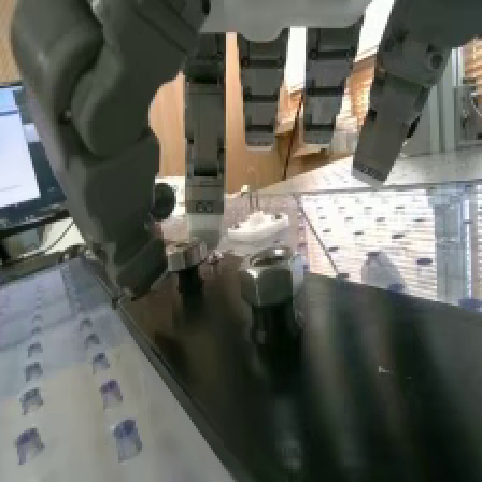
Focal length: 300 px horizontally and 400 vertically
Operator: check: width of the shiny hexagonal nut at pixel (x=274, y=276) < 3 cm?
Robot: yes
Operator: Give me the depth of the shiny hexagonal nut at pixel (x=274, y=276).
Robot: 8.6 cm
